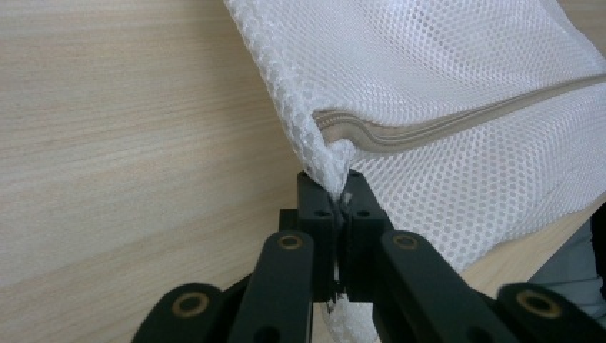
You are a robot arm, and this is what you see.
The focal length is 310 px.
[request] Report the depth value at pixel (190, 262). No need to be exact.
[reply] 12 cm
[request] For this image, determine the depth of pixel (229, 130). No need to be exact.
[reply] 15 cm
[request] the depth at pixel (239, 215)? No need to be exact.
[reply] 14 cm
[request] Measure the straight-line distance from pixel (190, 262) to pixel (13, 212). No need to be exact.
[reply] 6 cm
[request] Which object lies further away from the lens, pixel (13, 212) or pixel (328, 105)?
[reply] pixel (328, 105)
